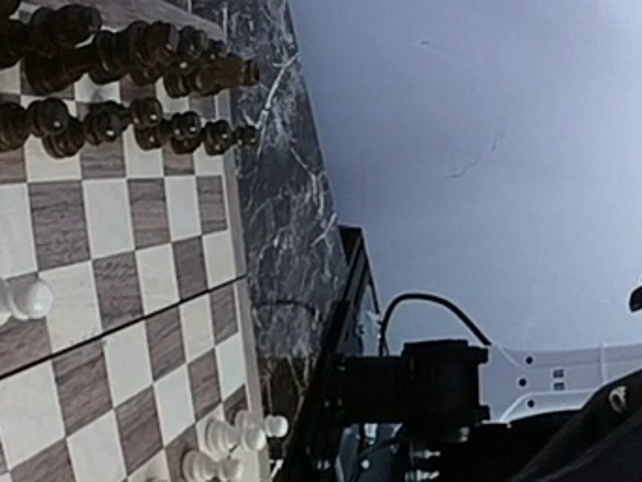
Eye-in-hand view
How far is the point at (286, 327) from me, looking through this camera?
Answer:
Estimated at 0.498 metres.
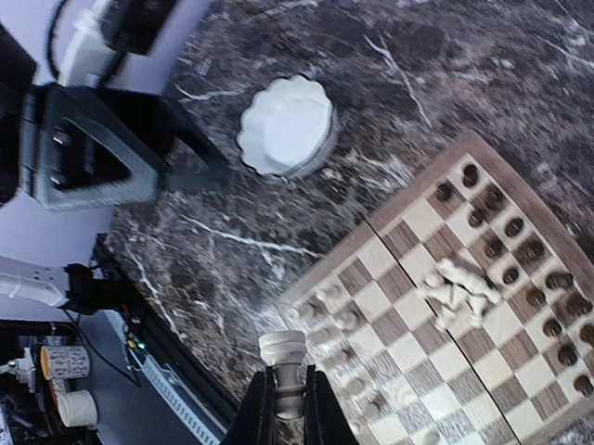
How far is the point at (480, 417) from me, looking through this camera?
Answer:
Estimated at 0.216 metres.
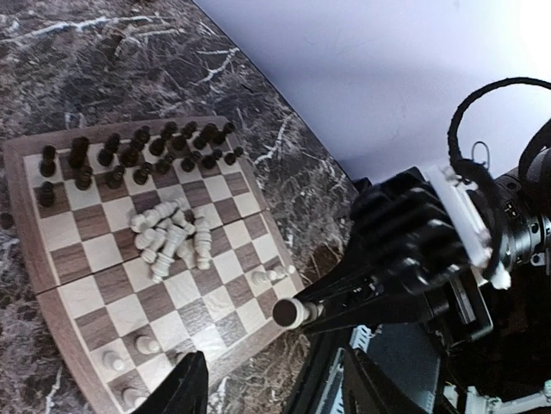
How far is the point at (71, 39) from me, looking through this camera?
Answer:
Estimated at 0.291 metres.
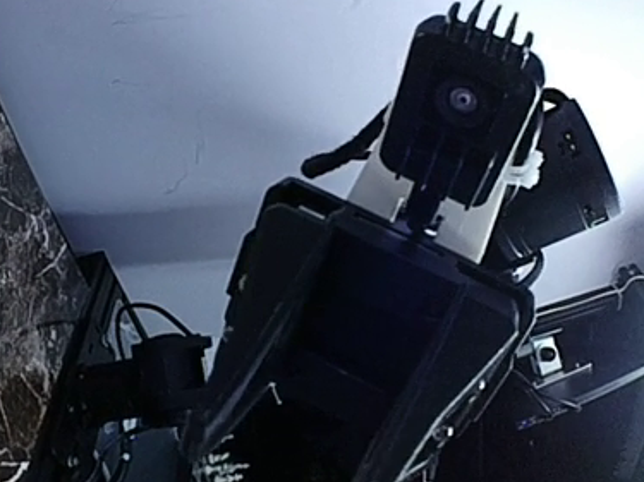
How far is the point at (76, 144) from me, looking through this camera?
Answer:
Estimated at 0.640 metres.
